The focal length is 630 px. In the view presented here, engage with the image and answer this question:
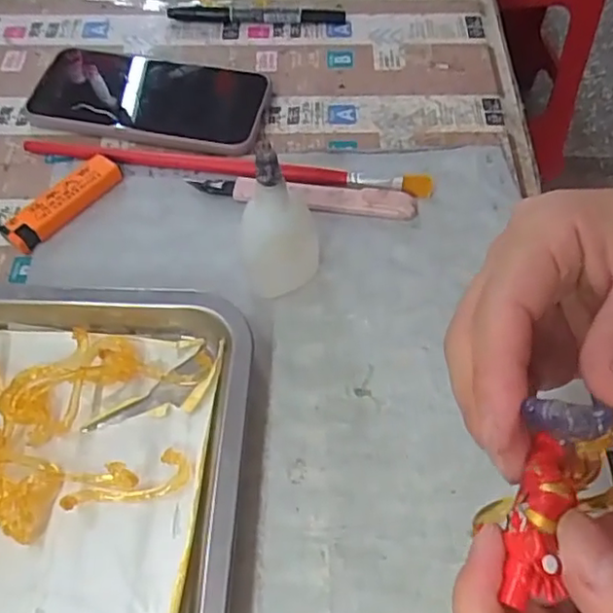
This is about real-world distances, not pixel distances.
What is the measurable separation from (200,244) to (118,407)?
0.364 ft

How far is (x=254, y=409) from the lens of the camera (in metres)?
0.322

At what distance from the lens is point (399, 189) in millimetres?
389

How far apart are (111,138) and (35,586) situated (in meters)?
0.285

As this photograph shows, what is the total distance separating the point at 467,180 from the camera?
1.322ft

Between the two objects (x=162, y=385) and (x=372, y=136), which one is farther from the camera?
(x=372, y=136)

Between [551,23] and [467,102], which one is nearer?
[467,102]

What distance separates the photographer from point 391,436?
314 millimetres

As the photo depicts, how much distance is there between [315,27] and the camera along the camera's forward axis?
0.489 metres

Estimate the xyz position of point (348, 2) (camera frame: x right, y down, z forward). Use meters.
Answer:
(0.034, -0.248, 0.509)

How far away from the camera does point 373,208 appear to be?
0.384 m

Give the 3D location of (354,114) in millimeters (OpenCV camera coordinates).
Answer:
(34, -136, 441)

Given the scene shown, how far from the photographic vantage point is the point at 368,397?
1.063 feet

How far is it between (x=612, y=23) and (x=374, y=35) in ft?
5.381

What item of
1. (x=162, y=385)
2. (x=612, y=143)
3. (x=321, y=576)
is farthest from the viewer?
(x=612, y=143)

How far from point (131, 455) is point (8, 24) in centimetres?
39.5

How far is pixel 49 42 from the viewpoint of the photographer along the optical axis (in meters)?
0.491

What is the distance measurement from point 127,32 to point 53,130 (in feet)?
0.384

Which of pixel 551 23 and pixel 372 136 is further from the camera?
pixel 551 23

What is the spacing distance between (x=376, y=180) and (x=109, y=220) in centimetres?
17.0

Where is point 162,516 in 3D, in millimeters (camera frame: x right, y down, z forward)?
(-68, 98, 293)

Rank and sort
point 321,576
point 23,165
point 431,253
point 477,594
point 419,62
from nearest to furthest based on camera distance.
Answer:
1. point 477,594
2. point 321,576
3. point 431,253
4. point 23,165
5. point 419,62

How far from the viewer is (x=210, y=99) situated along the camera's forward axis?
439mm
